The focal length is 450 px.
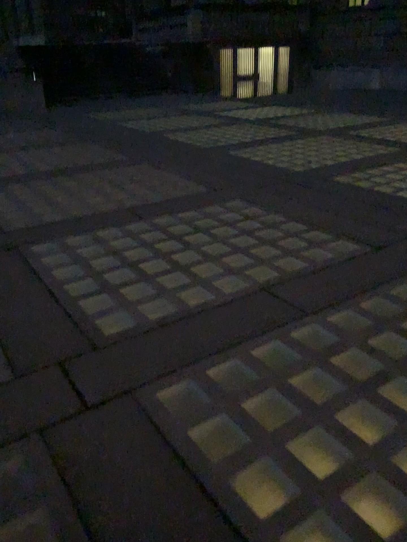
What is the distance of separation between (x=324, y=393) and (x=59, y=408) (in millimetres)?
1151

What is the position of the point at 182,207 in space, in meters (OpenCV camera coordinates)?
(-0.20, -0.57, 4.47)

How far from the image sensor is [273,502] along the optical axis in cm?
151

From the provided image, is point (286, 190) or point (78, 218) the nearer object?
point (78, 218)

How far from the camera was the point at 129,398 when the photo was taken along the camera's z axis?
1.98 metres

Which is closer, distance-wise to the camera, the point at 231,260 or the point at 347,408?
the point at 347,408

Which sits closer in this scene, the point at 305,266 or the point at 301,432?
the point at 301,432

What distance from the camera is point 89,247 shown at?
3.58 m

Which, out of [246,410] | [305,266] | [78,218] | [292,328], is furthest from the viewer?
[78,218]

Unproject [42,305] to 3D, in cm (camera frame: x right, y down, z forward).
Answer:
(-98, 24, 277)

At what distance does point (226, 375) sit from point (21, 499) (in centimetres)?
99

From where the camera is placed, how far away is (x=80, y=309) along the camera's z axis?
8.89ft

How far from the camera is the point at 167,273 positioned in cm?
316

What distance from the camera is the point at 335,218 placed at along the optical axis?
4133mm

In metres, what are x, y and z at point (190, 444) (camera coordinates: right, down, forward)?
(-0.05, 0.70, 1.75)

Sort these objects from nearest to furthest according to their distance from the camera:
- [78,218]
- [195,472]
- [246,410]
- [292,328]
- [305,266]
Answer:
[195,472]
[246,410]
[292,328]
[305,266]
[78,218]

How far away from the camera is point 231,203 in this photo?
4562mm

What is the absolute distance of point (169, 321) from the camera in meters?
2.58

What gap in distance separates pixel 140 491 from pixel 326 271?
2.05 meters

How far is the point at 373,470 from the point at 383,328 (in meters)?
0.99

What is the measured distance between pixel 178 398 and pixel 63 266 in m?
1.66

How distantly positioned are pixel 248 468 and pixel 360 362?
2.80 ft

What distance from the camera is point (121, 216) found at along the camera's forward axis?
4.27 metres
